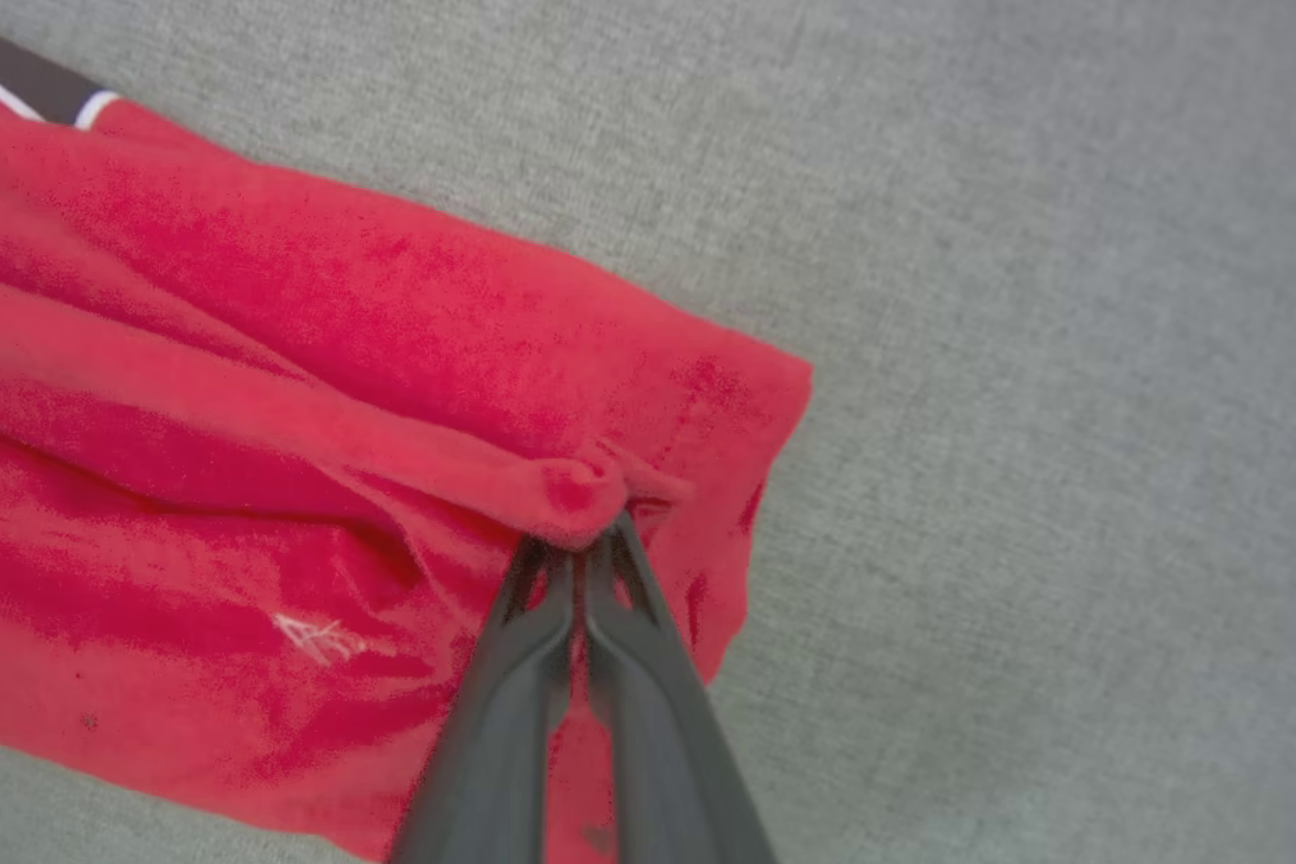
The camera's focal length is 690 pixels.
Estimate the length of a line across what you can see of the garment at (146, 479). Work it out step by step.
Real size ≈ 13.1 cm
Endpoints: (42, 755), (266, 166)
Size in the image = √((266 - 42)² + (755 - 166)²) = 630 px
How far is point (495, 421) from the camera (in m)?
0.132
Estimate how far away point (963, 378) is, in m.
0.146
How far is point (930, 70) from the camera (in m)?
0.141
